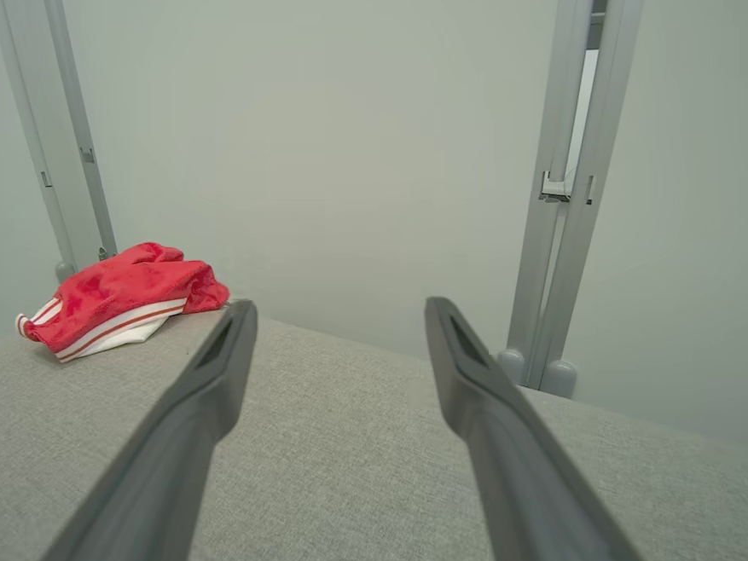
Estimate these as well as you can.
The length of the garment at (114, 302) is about 19.4cm.
